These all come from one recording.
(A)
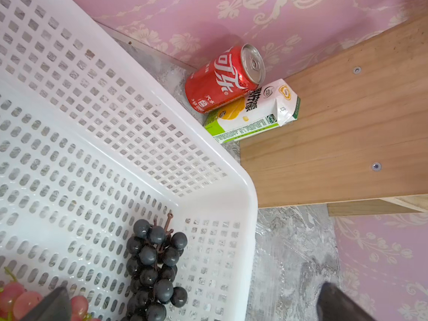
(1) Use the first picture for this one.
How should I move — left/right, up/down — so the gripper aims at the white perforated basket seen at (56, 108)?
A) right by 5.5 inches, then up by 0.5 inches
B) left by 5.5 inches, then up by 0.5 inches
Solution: B)
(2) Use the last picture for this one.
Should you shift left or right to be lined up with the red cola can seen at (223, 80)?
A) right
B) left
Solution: A)
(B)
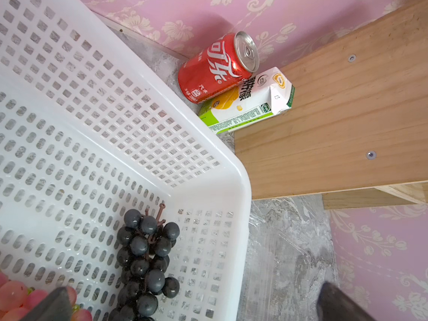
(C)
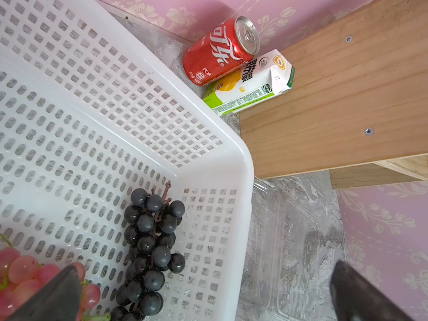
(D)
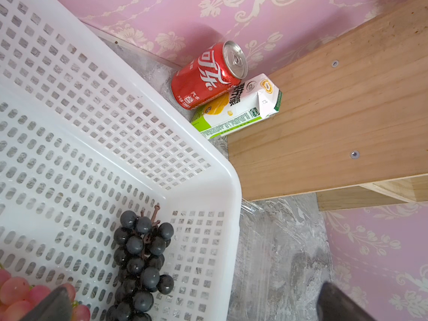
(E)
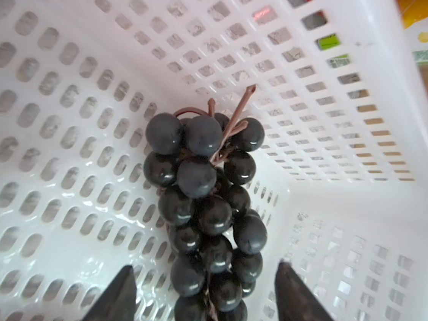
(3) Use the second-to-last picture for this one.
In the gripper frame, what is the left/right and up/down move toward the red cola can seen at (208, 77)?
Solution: Right by 0.8 inches, then up by 0.7 inches
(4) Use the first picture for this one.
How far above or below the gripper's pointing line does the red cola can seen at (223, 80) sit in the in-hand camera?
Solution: Up by 0.6 inches
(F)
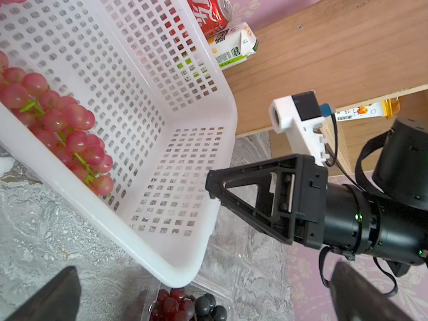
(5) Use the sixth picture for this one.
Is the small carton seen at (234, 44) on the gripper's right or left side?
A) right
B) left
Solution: A)
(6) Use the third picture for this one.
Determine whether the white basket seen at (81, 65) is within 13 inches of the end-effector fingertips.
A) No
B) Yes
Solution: B)
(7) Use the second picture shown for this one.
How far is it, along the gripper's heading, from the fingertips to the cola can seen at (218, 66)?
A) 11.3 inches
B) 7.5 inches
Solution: A)
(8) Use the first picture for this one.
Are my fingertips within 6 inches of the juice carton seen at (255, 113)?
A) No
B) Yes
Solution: A)
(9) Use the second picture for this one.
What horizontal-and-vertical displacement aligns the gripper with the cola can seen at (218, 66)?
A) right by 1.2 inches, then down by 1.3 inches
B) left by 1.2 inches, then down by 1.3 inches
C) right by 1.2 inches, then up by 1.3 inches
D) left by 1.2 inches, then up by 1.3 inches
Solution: C)
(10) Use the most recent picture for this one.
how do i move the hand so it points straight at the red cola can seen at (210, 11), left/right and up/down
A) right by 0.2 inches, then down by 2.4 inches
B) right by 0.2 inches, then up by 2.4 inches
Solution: B)
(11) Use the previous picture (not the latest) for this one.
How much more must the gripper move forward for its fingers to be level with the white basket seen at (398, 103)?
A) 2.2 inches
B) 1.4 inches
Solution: B)
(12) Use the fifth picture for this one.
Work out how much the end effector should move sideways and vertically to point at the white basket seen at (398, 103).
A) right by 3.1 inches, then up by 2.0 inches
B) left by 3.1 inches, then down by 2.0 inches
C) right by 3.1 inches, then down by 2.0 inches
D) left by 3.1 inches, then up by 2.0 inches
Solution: A)
